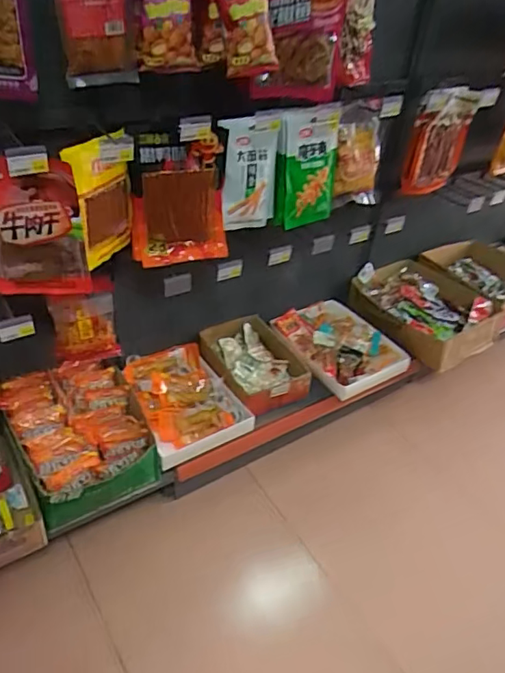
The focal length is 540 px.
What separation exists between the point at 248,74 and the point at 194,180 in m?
0.219

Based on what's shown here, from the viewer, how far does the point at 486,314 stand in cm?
171.9

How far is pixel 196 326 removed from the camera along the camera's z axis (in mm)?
1477

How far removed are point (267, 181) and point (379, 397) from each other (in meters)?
0.872

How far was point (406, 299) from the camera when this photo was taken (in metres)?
1.784

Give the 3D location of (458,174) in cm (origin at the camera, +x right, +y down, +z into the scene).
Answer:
(67.3, -53.0, 175.8)

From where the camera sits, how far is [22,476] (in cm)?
115.2

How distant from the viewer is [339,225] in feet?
4.333

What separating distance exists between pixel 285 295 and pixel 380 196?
1.321 ft

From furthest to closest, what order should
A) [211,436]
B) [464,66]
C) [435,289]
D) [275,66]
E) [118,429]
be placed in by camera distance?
[435,289], [464,66], [211,436], [118,429], [275,66]

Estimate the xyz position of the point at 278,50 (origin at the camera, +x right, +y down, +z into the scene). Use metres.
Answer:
(0.049, -0.548, 1.035)

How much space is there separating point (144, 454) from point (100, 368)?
0.282m

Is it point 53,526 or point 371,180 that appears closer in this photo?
point 53,526

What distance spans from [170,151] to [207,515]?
921 mm

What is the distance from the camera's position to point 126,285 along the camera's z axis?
1.235 meters

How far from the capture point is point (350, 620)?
4.195ft

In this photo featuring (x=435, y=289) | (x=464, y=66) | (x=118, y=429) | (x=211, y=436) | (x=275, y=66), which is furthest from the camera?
(x=435, y=289)

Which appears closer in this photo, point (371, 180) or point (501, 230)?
point (371, 180)

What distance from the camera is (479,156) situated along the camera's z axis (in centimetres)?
171.1

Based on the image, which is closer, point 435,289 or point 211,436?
point 211,436

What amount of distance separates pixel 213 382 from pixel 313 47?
81.0cm

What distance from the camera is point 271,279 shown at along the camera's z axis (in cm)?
145.7

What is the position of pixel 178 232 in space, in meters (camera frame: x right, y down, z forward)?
(-0.158, -0.221, 1.147)
